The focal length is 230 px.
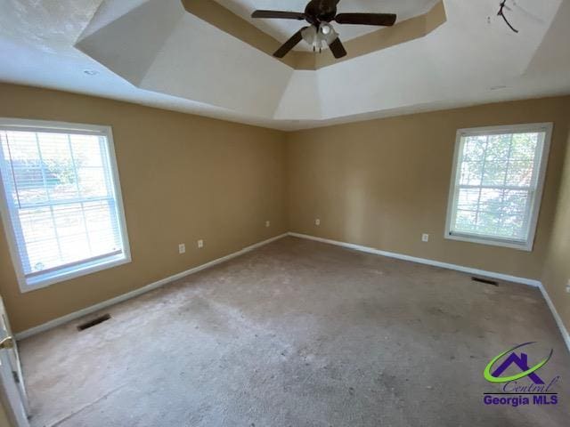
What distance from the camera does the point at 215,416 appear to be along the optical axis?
144 centimetres

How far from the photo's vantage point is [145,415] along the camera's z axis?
1.46 meters

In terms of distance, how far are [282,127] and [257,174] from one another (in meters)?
1.03

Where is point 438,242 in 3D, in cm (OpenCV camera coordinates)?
(233, 44, 356)

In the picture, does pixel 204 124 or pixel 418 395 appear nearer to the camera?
pixel 418 395

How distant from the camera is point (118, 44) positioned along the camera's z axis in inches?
67.0

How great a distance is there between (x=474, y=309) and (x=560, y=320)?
2.09ft

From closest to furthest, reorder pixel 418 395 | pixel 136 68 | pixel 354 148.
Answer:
pixel 418 395
pixel 136 68
pixel 354 148

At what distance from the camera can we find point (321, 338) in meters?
2.11

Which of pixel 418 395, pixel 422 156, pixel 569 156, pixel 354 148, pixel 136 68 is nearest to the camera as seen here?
pixel 418 395

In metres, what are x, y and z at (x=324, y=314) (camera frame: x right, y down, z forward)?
(0.42, 1.06, 2.47)

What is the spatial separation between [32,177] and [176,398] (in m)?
2.30

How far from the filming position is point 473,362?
1.82 metres

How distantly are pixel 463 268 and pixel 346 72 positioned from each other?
3.14m

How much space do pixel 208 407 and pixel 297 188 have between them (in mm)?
4050

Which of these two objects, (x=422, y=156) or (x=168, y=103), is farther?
(x=422, y=156)

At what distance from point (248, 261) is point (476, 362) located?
9.61 feet

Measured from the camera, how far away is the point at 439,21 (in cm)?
196

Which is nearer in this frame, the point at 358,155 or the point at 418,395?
the point at 418,395

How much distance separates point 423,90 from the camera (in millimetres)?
2684

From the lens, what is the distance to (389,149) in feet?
12.5

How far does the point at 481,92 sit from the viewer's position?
8.46 feet

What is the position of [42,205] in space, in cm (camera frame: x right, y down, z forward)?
(-229, -7, 221)
